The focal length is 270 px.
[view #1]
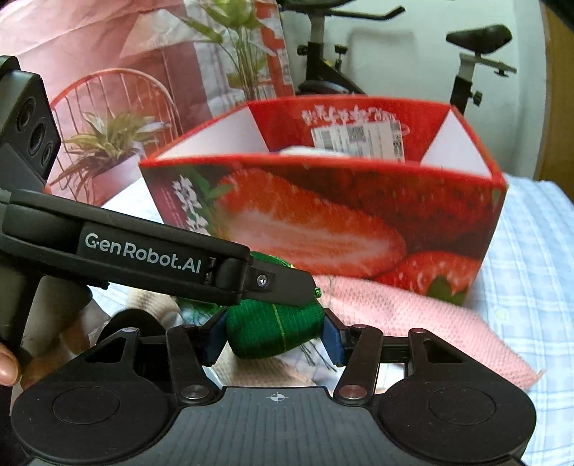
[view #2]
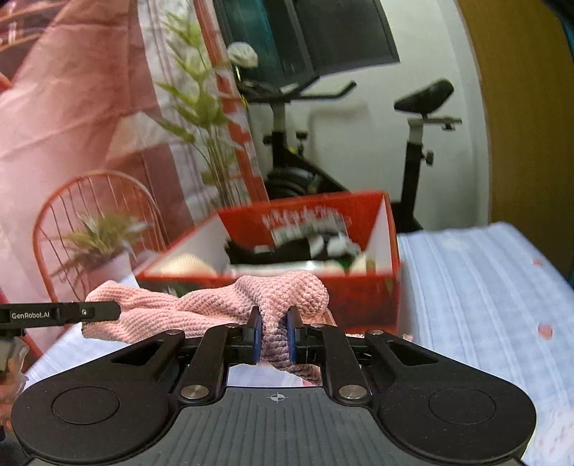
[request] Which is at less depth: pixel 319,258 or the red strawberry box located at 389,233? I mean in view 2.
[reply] The red strawberry box located at 389,233
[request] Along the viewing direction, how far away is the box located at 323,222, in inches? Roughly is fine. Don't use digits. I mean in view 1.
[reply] Seven inches
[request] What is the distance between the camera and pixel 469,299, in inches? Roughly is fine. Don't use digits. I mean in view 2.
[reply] Eleven inches
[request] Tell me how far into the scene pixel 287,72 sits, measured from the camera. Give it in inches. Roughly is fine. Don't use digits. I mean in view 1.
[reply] Thirty-three inches
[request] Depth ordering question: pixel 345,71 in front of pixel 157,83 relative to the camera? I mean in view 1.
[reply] No
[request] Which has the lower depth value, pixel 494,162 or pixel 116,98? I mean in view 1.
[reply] Pixel 494,162
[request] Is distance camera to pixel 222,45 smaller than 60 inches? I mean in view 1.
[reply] Yes
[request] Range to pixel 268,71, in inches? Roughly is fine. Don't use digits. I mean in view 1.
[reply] Thirty-one inches
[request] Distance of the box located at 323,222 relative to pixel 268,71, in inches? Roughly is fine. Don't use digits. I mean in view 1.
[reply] Thirty-four inches
